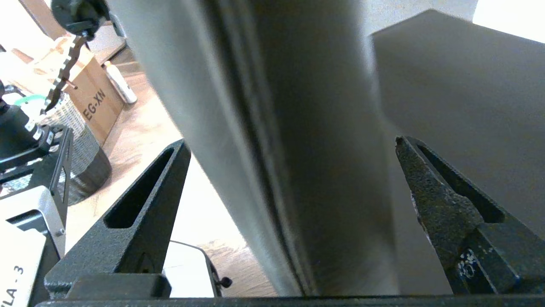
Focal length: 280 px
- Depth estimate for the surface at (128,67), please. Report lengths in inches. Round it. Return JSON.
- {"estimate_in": 89}
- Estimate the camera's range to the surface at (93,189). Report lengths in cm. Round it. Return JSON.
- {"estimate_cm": 119}
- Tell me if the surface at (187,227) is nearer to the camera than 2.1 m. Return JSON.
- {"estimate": true}
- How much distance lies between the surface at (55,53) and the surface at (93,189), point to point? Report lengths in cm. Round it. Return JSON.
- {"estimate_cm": 70}
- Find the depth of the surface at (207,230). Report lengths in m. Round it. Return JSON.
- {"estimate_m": 0.91}
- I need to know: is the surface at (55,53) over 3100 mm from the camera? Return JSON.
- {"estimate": false}
